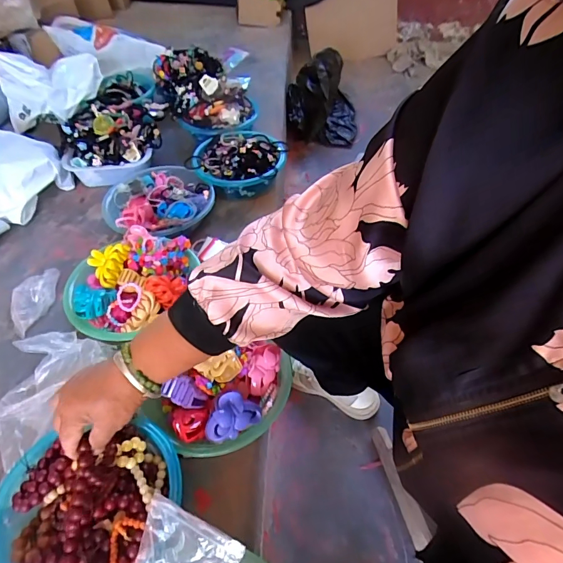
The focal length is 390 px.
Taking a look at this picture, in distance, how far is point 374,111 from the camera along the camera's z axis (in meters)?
1.596

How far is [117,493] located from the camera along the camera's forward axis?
480 mm

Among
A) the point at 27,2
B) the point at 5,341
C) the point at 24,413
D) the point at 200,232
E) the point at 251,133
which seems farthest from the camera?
the point at 27,2

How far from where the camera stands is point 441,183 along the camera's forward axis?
211 millimetres

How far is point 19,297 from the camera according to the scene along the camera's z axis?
2.473ft

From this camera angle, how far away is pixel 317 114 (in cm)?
144.8

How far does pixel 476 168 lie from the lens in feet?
0.651

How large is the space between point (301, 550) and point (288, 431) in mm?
202

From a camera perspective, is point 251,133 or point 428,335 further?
point 251,133

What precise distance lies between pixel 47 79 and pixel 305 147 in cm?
81.2

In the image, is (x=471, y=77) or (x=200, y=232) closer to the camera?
(x=471, y=77)

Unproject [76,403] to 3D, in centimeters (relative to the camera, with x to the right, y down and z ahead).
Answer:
(-20.1, 12.0, 38.3)

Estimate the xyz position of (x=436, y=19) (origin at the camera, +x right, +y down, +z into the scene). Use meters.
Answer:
(0.790, -1.327, 1.986)

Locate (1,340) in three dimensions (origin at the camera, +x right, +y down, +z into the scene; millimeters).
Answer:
(-514, 109, 725)

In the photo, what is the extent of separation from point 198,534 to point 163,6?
2.396 m

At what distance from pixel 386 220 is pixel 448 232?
5.3cm

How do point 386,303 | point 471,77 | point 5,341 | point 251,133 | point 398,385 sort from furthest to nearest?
point 251,133 → point 5,341 → point 386,303 → point 398,385 → point 471,77

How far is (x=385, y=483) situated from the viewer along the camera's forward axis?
2.336ft

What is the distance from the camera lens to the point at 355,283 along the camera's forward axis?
1.057 feet

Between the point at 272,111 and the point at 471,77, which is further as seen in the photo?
the point at 272,111

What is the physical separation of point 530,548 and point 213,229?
2.585 ft

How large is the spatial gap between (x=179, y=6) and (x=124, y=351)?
2.216m

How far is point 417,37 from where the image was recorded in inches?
79.72
